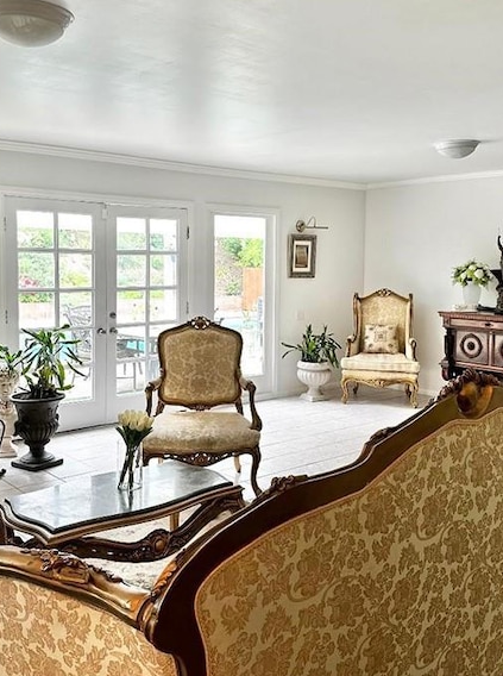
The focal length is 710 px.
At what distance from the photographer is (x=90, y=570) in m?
1.37

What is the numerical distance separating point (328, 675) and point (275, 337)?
5.94m

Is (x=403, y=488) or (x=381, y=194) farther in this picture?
(x=381, y=194)

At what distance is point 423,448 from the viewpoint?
167 cm

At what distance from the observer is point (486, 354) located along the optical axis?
665 cm

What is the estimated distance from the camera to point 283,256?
7412mm

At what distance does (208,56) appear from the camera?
2995 mm

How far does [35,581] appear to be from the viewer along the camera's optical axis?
1.42 metres

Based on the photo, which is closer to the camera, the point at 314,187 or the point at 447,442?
the point at 447,442

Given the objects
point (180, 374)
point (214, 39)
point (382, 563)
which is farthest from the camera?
point (180, 374)

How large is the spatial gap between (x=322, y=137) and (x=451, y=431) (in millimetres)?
3573

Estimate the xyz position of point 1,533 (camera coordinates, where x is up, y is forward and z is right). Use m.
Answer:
(-0.79, 2.95, -1.01)

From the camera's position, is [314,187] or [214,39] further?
[314,187]

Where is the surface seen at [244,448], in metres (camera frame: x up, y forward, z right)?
(-0.65, 4.27, -0.04)

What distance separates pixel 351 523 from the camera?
4.96 ft

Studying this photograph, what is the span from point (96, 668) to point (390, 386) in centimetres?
618

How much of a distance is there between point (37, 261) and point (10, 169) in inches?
29.1

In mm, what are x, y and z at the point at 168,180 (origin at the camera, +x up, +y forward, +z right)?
(1429, 6418, -752)

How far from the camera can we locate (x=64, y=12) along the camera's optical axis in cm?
245

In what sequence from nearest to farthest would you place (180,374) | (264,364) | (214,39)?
(214,39), (180,374), (264,364)

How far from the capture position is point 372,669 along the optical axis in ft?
5.44

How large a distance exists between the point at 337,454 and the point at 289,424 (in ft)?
3.28

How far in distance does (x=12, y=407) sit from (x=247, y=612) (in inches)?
171
